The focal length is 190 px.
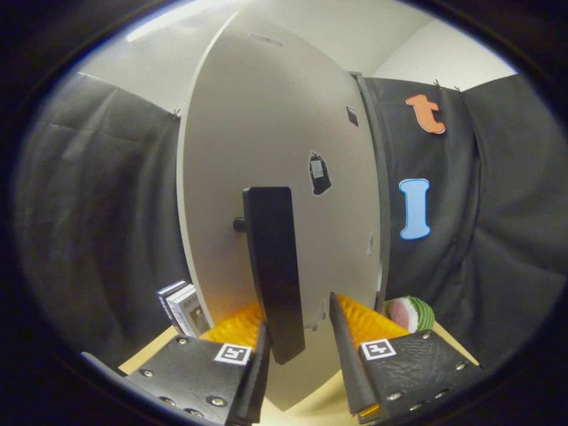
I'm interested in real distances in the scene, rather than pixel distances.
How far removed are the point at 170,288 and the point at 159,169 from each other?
68.7 centimetres

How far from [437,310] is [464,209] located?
2.314 ft

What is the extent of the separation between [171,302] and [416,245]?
103.4 cm

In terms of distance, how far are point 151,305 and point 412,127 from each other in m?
1.57

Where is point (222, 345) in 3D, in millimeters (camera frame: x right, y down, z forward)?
(-32, 71, 68)

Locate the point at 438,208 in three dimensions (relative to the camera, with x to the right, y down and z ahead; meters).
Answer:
(0.715, -0.033, 0.700)

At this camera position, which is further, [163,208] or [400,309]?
[163,208]

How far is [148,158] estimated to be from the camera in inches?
31.04

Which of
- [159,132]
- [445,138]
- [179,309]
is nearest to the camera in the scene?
[179,309]

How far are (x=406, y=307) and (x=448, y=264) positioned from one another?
1.571 feet

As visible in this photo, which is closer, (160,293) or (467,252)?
(160,293)

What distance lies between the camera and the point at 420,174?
704 mm

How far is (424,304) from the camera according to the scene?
0.48 meters

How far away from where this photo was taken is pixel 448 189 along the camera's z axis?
669 mm

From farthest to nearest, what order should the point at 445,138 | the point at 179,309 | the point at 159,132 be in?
the point at 159,132 > the point at 445,138 > the point at 179,309

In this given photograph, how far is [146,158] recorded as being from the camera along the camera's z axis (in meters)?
0.78

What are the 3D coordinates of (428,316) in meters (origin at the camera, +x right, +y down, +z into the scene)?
(0.480, 0.400, 0.425)

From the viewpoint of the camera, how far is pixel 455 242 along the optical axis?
684 millimetres

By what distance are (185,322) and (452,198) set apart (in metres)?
1.25

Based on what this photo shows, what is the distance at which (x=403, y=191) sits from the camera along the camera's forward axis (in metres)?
0.74

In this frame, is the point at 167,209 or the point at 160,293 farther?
the point at 167,209

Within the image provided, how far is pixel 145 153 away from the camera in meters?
0.77

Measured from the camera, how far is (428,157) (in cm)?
68.1
